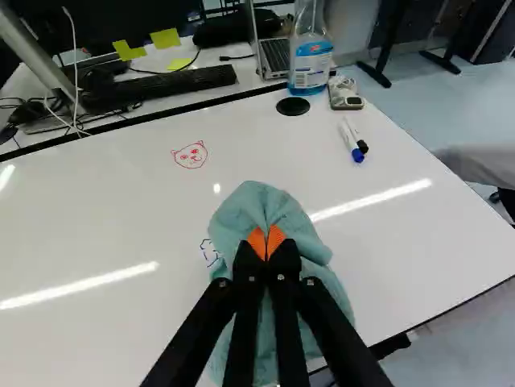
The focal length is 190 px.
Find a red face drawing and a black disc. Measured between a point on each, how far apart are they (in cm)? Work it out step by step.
Red face drawing: at (190, 154), depth ~ 43.6 cm
Black disc: at (293, 106), depth ~ 50.9 cm
Gap across the image ~ 28.4 cm
Depth gap = 50.9 - 43.6 = 7.3 cm
Distance = sqrt(gap across the image**2 + depth gap**2) = sqrt(28.4**2 + 7.3**2) = 29.3 cm
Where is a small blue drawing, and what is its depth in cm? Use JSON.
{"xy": [208, 251], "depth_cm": 30.3}
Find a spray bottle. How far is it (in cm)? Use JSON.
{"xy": [311, 48], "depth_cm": 44.8}
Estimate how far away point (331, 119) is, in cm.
47.1
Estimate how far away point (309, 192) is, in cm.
35.5
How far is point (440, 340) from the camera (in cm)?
79.0
